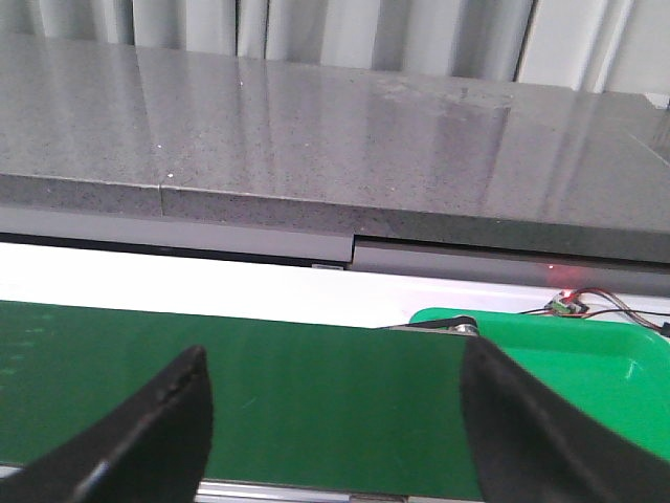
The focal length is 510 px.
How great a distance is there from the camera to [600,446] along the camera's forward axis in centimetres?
7.2

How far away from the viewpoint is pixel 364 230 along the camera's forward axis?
0.589m

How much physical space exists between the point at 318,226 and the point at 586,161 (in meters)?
0.422

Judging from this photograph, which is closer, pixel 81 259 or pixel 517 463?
pixel 517 463

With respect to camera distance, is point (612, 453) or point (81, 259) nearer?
point (612, 453)

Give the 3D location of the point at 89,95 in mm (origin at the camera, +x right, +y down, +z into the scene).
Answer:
(-366, -217, 786)

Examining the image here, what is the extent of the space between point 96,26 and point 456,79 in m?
0.759

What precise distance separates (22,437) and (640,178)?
0.752m

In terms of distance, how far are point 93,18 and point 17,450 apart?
3.304 ft

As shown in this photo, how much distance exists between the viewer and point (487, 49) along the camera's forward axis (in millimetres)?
1093

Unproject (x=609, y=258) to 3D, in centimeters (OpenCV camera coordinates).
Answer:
(32.9, 2.2, 61.4)

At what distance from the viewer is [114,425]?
0.079 metres

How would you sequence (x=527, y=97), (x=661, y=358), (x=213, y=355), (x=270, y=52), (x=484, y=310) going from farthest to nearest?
1. (x=270, y=52)
2. (x=527, y=97)
3. (x=484, y=310)
4. (x=661, y=358)
5. (x=213, y=355)

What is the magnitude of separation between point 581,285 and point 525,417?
61.4cm

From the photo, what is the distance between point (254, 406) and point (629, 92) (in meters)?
1.086

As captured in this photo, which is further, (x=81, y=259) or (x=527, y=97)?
(x=527, y=97)

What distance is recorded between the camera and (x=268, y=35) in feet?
3.479

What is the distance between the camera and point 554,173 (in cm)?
69.6

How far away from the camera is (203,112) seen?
77.4cm

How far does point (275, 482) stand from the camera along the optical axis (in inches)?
12.48

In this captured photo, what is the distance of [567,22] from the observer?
103.8 cm

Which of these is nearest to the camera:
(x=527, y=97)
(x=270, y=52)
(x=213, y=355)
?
(x=213, y=355)

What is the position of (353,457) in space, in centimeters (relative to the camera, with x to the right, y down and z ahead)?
(1.4, 14.1, 33.5)
